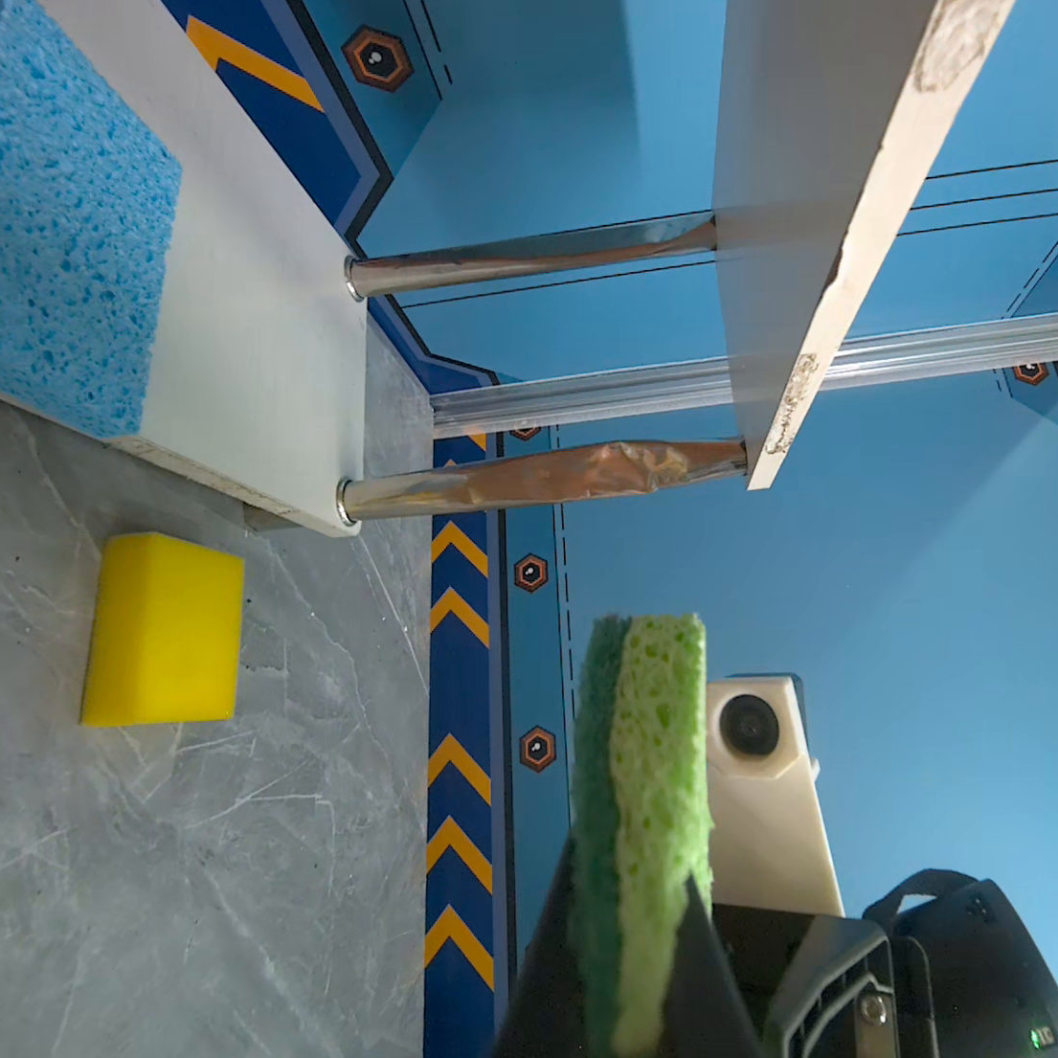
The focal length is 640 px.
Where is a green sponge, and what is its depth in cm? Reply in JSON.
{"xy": [655, 820], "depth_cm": 8.3}
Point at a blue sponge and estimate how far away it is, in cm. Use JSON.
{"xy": [23, 257], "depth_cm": 20.4}
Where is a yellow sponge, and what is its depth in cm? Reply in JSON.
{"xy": [169, 588], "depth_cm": 32.2}
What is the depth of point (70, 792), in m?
0.29
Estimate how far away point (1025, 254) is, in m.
0.72
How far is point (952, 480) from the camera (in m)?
0.81
